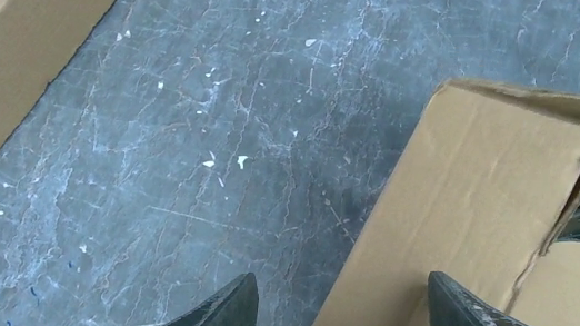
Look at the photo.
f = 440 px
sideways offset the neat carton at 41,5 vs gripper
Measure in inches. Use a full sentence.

With respect to the gripper tips, the lateral displacement of the neat carton at 41,5 is 8.0 inches left.

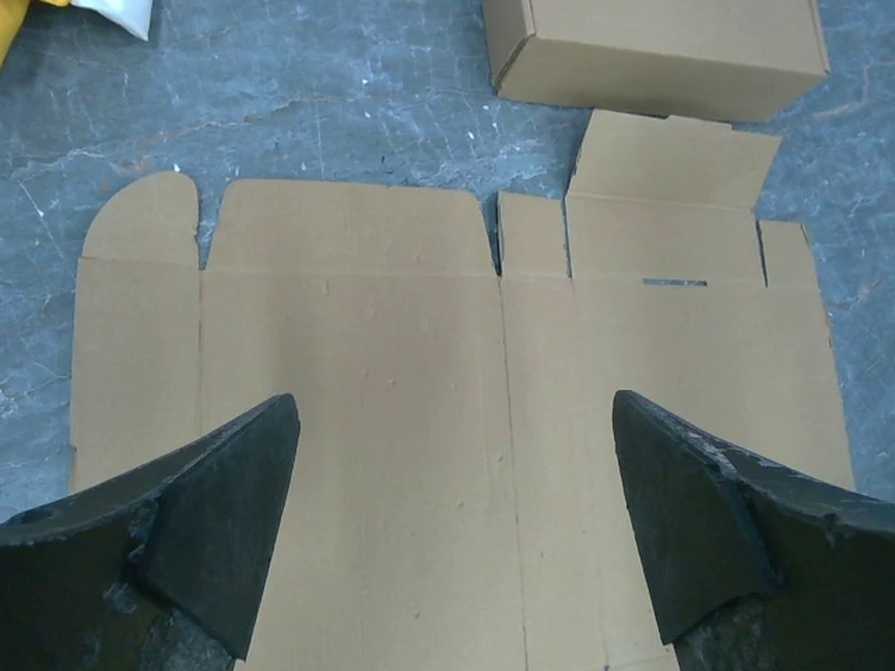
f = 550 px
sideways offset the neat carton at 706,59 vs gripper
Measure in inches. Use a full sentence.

With respect to the gripper tips, the lateral displacement of the neat carton at 706,59 is 7.1 inches right.

